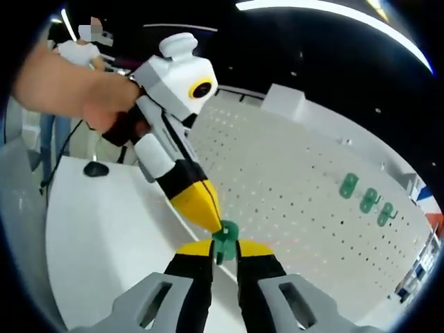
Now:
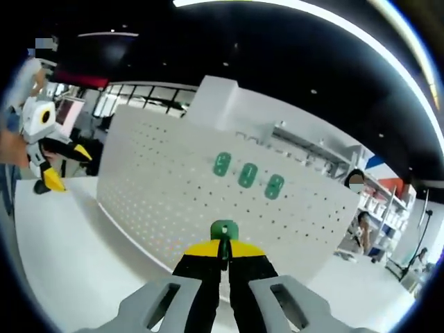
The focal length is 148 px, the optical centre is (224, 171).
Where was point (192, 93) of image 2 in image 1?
[259, 100]
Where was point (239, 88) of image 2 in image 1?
[306, 100]
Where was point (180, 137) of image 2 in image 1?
[304, 145]
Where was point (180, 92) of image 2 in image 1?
[245, 98]
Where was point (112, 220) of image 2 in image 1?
[183, 223]
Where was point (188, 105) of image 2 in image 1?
hidden
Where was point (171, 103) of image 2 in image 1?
hidden
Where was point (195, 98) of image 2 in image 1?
[262, 105]
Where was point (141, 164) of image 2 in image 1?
[246, 168]
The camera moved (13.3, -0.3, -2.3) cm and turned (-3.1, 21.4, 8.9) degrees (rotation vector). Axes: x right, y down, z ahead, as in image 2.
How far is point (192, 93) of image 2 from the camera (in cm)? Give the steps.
Match in image 1: (259, 100)
Lens distortion: too large to triangulate
Depth by eye ~ 339.8 cm
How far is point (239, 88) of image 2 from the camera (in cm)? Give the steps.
Match in image 1: (306, 100)
Lens distortion: too large to triangulate
Depth by eye ~ 270.6 cm
